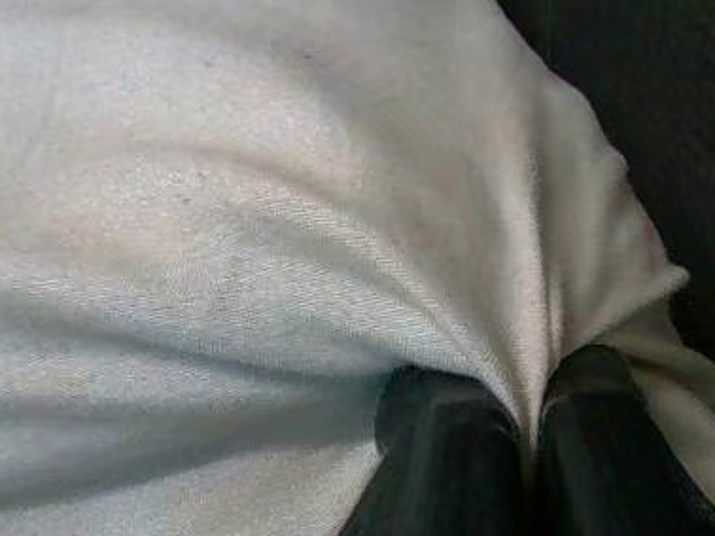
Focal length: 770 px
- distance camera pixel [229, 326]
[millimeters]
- About 93 mm.
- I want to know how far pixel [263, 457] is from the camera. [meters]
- It's 0.104 m away.
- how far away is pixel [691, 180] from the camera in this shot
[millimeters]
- That's 255 mm.
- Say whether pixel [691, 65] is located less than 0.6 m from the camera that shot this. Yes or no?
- Yes.
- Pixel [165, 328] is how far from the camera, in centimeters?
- Its depth is about 9.6 cm.
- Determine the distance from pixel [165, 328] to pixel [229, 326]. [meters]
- Somewhere around 0.008 m.
